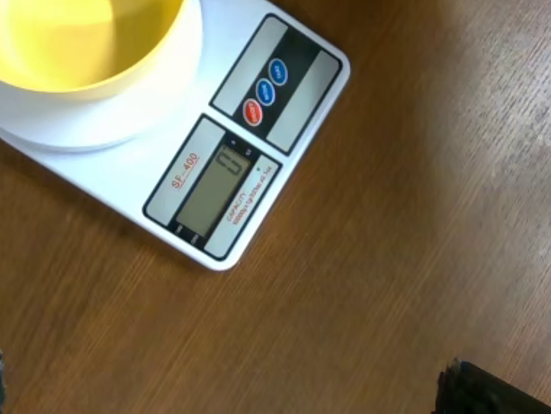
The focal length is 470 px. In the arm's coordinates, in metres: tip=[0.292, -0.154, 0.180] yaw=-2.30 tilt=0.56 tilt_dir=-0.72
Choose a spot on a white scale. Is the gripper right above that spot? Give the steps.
White scale: pixel (180, 149)
Where the gripper would land: (229, 306)
Error right in the picture ≈ -0.028 m
Error up in the picture ≈ 0.090 m
Picture right, in the arm's axes = (cos(yaw), sin(yaw)) = (cos(-2.30), sin(-2.30)) = (-0.666, -0.746)
Picture up, in the arm's axes = (-sin(yaw), cos(yaw)) = (0.746, -0.666)
Move = error right × picture right + error up × picture up = -0.028 × (-0.666, -0.746) + 0.090 × (0.746, -0.666) = (0.086, -0.039) m
Goal = tip + move = (0.292, -0.154) + (0.086, -0.039) = (0.378, -0.193) m
Distance to move = √(0.086² + (-0.039)²) = 0.094 m
Lined up (within 0.02 m)? 0.094 ≥ 0.02, so no
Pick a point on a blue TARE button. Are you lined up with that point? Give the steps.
Blue TARE button: pixel (276, 65)
Where the gripper would land: (229, 306)
Error right in the picture ≈ 0.028 m
Error up in the picture ≈ 0.141 m
Picture right, in the arm's axes = (cos(yaw), sin(yaw)) = (cos(-2.30), sin(-2.30)) = (-0.666, -0.746)
Picture up, in the arm's axes = (-sin(yaw), cos(yaw)) = (0.746, -0.666)
Move = error right × picture right + error up × picture up = 0.028 × (-0.666, -0.746) + 0.141 × (0.746, -0.666) = (0.087, -0.115) m
Goal = tip + move = (0.292, -0.154) + (0.087, -0.115) = (0.379, -0.269) m
Distance to move = √(0.087² + (-0.115)²) = 0.144 m
Lined up (within 0.02 m)? 0.144 ≥ 0.02, so no
